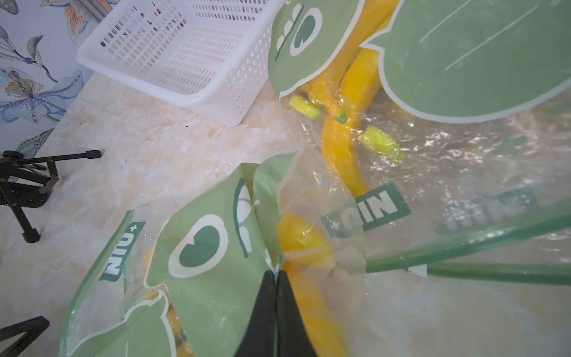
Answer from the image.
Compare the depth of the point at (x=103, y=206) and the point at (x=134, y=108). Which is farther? The point at (x=134, y=108)
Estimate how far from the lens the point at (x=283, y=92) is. 21.5 centimetres
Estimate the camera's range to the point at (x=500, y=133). 11.6 centimetres
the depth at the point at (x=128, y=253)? 27.7 centimetres
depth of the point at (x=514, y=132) 11.3 centimetres
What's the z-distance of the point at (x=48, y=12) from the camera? 47.5 centimetres
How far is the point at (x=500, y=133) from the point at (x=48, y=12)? 84.0 centimetres
